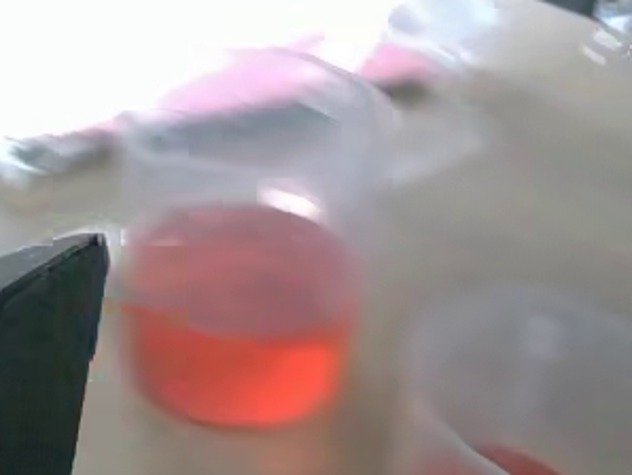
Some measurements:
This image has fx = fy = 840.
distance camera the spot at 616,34 706 millimeters, roughly.
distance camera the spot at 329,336 285 millimeters, roughly.
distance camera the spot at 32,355 77 millimeters, roughly.
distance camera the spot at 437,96 528 millimeters, roughly.
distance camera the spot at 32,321 77 millimeters, roughly.
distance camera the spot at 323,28 550 millimeters, roughly.
